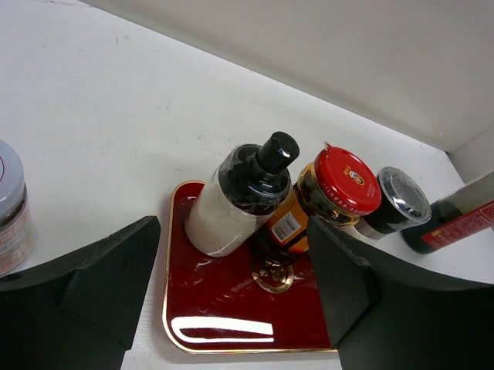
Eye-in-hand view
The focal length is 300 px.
Width of the bottle at (251,183) please. (Unit: millimetres)
Answer:
For the bottle at (251,183), the width is 59 mm.
From where the camera stands, is the bottle at (251,183) or the jar at (14,211) closer?
Answer:
Of the bottle at (251,183) and the jar at (14,211), nearest the camera position is the jar.
